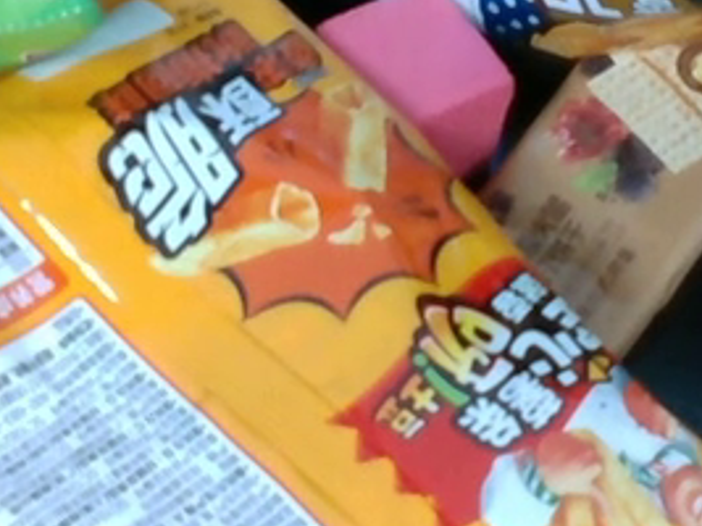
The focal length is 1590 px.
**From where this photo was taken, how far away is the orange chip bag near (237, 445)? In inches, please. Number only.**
12.0

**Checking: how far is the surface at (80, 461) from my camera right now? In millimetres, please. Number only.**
302

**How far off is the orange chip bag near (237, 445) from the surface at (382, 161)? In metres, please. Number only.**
0.078

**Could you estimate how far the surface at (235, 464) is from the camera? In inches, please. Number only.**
11.9

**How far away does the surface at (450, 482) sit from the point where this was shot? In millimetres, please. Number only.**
298

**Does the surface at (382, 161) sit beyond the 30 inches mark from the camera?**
no

